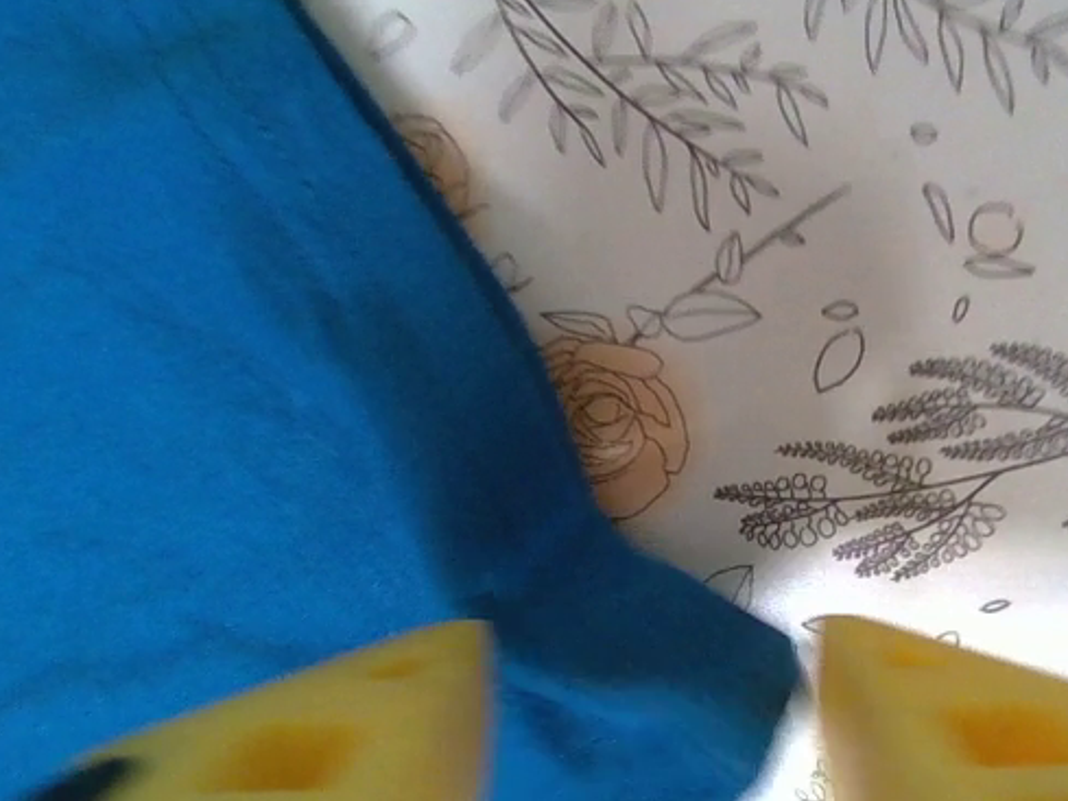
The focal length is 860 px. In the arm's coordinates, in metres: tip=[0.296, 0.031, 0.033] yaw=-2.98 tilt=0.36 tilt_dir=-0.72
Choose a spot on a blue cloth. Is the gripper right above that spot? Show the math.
Blue cloth: at (252, 433)
Going straight down, the gripper lands at: (681, 583)
Gap right in the picture ≈ -0.060 m
Gap up in the picture ≈ 0.019 m
Picture right, in the arm's axes = (cos(yaw), sin(yaw)) = (cos(-2.98), sin(-2.98)) = (-0.987, -0.161)
Picture up, in the arm's axes = (-sin(yaw), cos(yaw)) = (0.161, -0.987)
Move = gap right · picture right + gap up · picture up = -0.060 · (-0.987, -0.161) + 0.019 · (0.161, -0.987) = (0.062, -0.009) m
New position = tip + move = (0.296, 0.031) + (0.062, -0.009) = (0.358, 0.022) m
Distance to move = √(0.062² + (-0.009)²) = 0.063 m
Lined up (within 0.02 m)? 0.063 ≥ 0.02, so no
